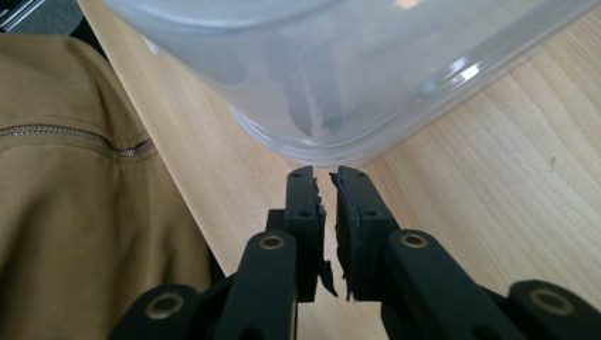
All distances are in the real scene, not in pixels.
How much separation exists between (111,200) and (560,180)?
12.17 inches

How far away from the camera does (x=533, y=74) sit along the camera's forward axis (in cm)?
19.0

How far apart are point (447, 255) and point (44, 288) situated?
0.796 feet

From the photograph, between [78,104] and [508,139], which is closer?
[508,139]

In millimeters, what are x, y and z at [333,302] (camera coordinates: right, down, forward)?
(22, 87, 202)

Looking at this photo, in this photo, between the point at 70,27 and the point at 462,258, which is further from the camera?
the point at 70,27

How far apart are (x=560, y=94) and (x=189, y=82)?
0.253m

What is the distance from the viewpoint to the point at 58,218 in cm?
20.3

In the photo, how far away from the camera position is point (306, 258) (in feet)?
0.262

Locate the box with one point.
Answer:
(340, 70)

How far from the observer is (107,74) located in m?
0.287

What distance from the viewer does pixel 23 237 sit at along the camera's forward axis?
19.3 cm

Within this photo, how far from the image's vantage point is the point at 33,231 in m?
0.195

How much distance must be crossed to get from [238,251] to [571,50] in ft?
0.819

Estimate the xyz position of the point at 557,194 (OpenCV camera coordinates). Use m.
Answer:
(0.153, 0.015, 0.182)

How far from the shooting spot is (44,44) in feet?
0.912

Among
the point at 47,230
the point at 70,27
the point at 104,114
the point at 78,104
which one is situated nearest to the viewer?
the point at 47,230

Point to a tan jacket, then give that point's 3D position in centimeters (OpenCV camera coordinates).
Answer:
(78, 191), at (-15.6, 1.6, 21.5)

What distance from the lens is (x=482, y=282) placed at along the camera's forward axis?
18.6 cm
